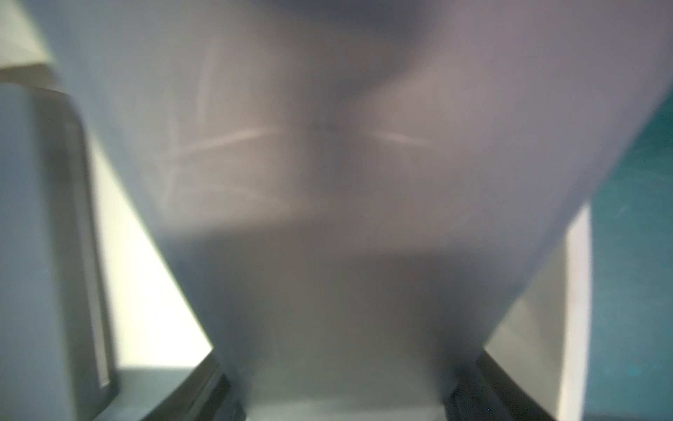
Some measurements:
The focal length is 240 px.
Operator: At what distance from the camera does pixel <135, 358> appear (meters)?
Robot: 0.161 meters
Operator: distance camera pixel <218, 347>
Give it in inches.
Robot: 2.5 inches
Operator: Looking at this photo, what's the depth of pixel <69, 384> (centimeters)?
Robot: 13.4 centimeters
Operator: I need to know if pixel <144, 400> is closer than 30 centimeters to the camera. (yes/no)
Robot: Yes
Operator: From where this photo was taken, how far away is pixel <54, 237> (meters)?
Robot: 0.129 meters
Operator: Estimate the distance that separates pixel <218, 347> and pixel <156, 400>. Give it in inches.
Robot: 6.4 inches
